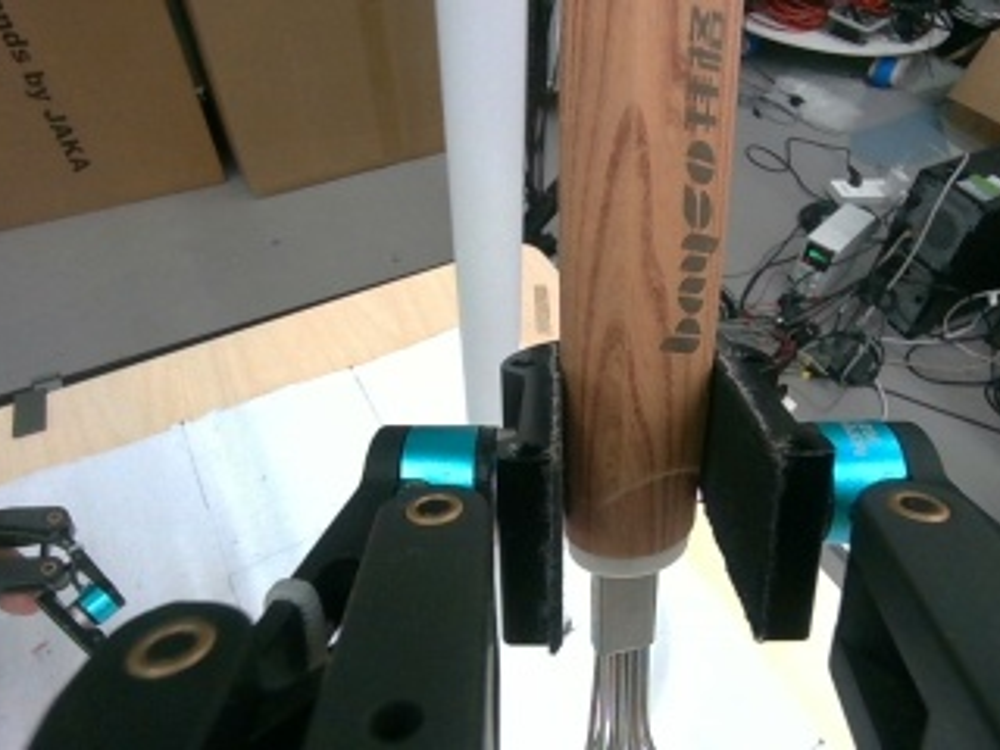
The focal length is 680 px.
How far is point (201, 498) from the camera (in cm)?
45.4
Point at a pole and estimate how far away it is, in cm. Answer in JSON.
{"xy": [479, 201], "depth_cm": 17.1}
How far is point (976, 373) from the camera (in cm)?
147.0
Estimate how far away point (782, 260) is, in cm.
169.8
